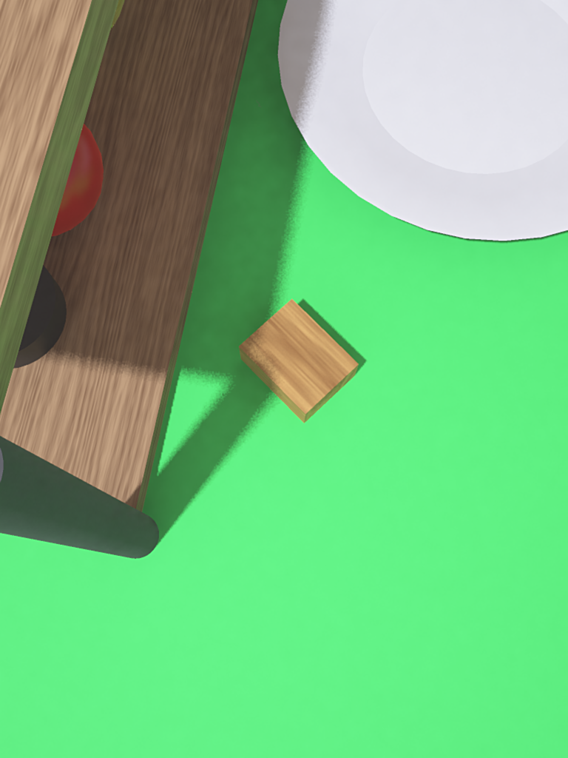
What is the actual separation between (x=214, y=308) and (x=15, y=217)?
0.22m

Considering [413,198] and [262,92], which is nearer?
[413,198]

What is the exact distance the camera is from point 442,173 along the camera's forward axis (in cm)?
40.9

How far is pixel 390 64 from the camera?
430mm

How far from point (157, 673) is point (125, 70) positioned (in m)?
0.31

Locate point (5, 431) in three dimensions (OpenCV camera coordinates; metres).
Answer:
(-0.133, 0.025, 0.360)

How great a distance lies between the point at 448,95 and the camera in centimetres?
42.4

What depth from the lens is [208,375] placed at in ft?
1.26

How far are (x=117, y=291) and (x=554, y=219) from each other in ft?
0.74

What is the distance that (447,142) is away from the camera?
416 millimetres

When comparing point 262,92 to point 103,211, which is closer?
point 103,211

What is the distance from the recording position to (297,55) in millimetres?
414

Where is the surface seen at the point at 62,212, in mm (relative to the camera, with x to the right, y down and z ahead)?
(-102, -77, 350)

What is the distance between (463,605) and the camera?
13.99 inches

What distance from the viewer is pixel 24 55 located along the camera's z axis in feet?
0.61

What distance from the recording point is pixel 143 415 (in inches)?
14.26

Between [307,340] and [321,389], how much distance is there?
1.00 inches

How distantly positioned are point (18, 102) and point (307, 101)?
9.86 inches

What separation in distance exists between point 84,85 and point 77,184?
15.7 cm

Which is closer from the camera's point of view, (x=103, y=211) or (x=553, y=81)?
(x=103, y=211)

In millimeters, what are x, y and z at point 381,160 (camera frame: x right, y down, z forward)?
(52, -117, 406)
